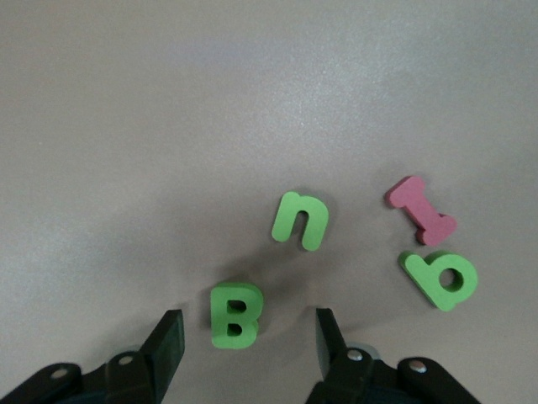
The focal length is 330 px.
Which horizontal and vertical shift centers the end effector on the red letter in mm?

I'd say 78 mm to the right and 58 mm up.

